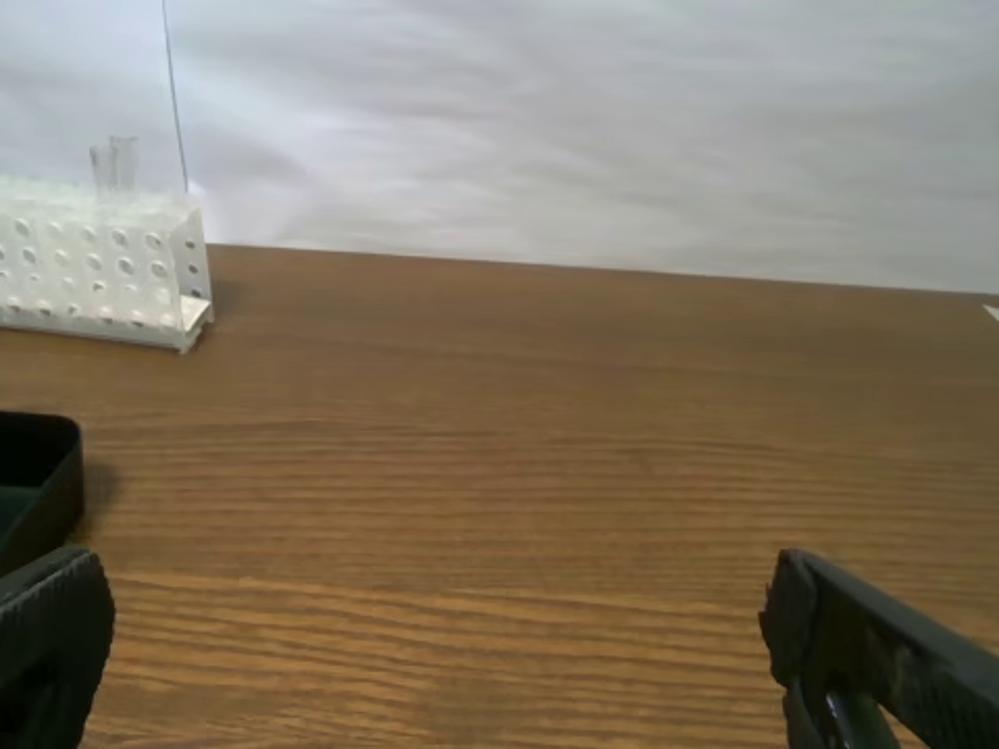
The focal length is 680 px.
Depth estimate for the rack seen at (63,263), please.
Looks like 0.441 metres.

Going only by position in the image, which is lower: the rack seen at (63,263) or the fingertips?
The fingertips are lower in the image.

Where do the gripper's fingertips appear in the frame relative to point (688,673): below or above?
In the frame, the gripper's fingertips are above point (688,673).

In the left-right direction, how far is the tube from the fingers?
Just about 0.220 metres to the left.

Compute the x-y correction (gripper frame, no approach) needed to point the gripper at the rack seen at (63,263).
Move 0.249 metres to the left and 0.068 metres down.

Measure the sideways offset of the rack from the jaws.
Estimate: 0.249 metres to the left.

